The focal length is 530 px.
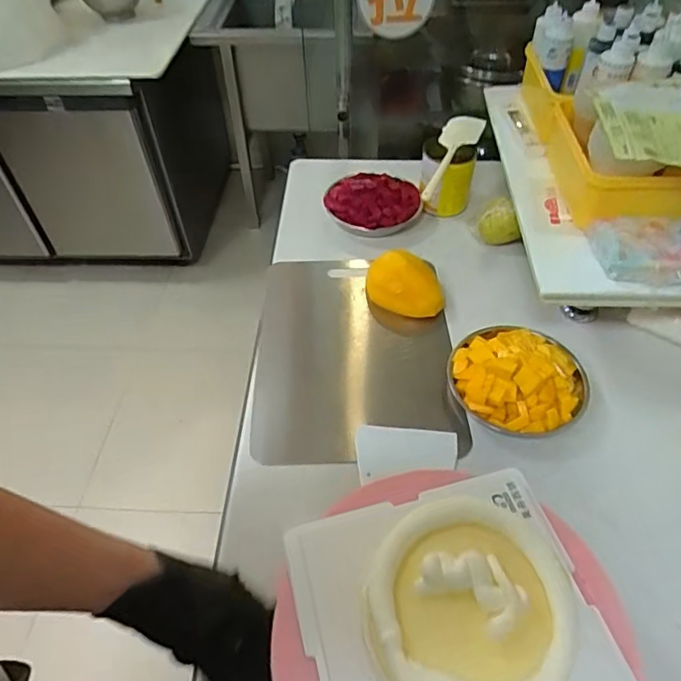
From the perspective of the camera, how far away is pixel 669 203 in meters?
0.693

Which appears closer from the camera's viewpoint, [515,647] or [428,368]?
[515,647]

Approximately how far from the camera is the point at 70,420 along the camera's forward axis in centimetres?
198.8

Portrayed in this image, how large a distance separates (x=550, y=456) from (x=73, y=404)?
1.846 meters

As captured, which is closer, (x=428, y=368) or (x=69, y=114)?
(x=428, y=368)

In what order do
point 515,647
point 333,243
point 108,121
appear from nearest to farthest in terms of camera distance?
point 515,647 → point 333,243 → point 108,121

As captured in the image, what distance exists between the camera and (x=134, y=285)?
227.4 centimetres

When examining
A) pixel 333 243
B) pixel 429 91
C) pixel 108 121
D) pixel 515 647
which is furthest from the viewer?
pixel 429 91

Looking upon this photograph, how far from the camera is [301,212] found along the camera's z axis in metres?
1.104

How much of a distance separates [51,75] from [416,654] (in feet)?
6.019

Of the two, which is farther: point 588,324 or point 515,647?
point 588,324

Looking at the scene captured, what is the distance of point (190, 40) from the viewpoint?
192.8 centimetres

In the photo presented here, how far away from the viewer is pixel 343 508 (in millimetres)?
509

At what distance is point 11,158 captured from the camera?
1952mm

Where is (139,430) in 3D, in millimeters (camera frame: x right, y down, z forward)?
(-733, 328, 1946)

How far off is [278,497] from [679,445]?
543 millimetres

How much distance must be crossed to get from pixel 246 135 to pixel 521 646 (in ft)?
7.693

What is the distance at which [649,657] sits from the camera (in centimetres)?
56.8

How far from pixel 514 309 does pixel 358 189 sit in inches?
14.54

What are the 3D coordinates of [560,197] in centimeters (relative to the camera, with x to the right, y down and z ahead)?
(33.3, -21.6, 80.4)

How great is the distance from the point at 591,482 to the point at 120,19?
2402 mm

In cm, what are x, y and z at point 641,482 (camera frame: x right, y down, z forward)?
(39.2, 18.5, 69.5)

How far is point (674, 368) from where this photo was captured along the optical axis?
78.0 centimetres
